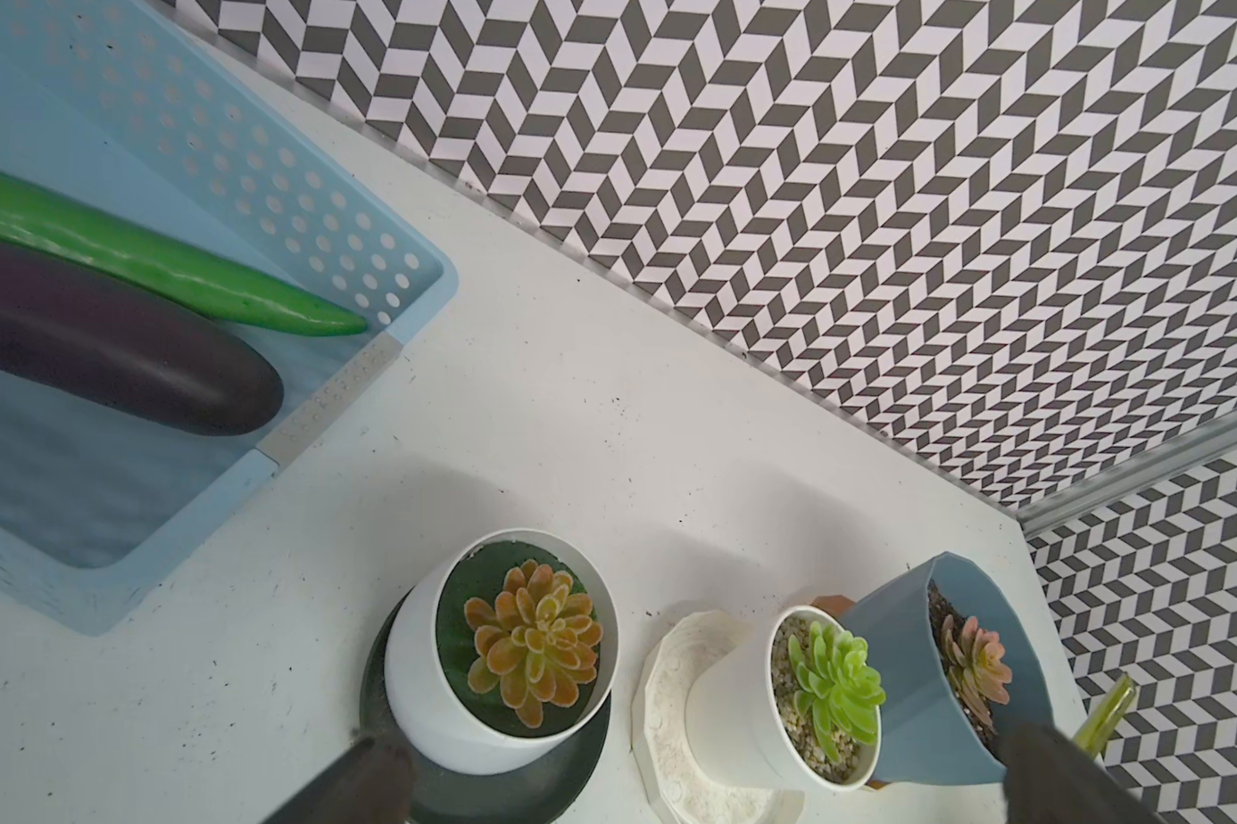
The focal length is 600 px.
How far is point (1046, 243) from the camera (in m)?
0.578
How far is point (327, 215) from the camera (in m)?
0.339
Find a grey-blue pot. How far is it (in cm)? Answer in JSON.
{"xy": [930, 748], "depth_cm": 39.4}
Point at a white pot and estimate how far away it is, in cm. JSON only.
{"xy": [740, 745], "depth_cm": 33.7}
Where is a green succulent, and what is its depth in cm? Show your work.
Location: (841, 696)
Endpoints: (794, 704), (876, 670)
Size in the image = √((876 - 794)² + (704 - 670)²) = 89 px
True size ≈ 5.1 cm
Depth = focal length × true size / size in the image = 600 × 5.1 / 89 = 34.4 cm
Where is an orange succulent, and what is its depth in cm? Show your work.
Location: (537, 633)
Endpoints: (497, 597), (574, 703)
Size in the image = √((574 - 497)² + (703 - 597)²) = 131 px
True size ≈ 5.6 cm
Depth = focal length × true size / size in the image = 600 × 5.6 / 131 = 25.6 cm
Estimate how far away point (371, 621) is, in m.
0.306
